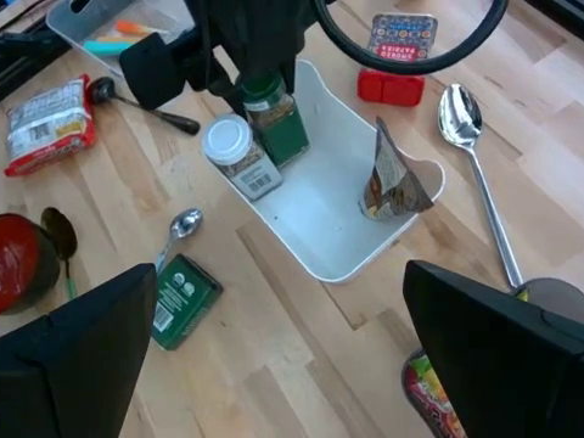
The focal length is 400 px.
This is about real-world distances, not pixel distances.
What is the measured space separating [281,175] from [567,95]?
292 millimetres

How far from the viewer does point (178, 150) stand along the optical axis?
47.8cm

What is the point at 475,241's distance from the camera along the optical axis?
38.7 cm

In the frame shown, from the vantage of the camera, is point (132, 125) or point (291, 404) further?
point (132, 125)

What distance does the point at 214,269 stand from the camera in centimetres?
42.3

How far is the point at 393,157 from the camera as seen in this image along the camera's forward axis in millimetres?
305

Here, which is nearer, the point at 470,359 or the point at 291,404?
the point at 470,359

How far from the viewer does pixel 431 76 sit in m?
0.446

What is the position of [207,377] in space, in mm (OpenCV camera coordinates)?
(-85, 159, 389)

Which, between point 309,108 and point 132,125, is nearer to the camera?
point 309,108

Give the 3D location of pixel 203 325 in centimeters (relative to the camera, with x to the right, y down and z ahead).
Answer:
(-9.3, 11.1, 40.6)

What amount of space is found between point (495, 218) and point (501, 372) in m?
0.341

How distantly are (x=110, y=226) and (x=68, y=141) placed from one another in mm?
129

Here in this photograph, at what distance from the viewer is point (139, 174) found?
0.478 metres

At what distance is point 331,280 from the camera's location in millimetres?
389

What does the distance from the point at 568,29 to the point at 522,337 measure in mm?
484

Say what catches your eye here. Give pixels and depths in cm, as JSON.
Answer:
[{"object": "green spice tin", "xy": [184, 298], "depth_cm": 38.8}, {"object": "red bowl", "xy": [5, 260], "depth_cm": 43.0}, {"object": "small spoon", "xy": [183, 225], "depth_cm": 43.5}, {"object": "white tray", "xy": [342, 231], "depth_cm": 40.8}, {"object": "green-lidded spice jar", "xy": [273, 122], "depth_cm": 36.1}, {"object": "brown pouch", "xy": [394, 183], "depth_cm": 32.3}]

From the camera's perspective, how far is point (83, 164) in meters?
0.498
